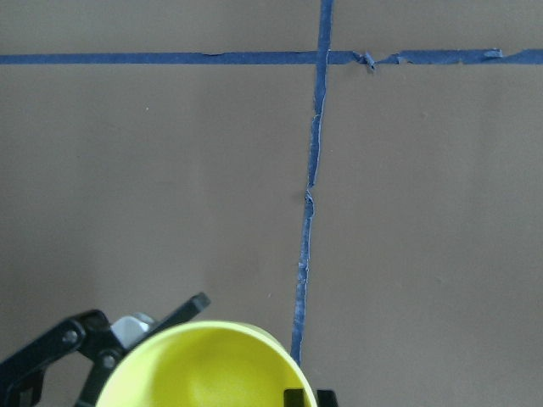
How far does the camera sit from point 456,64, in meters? 0.281
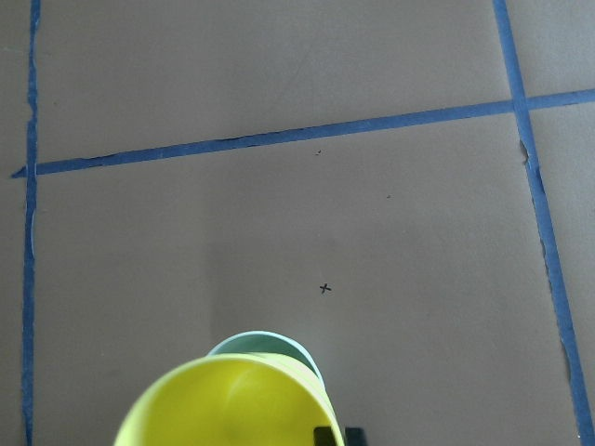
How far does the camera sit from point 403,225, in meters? 0.325
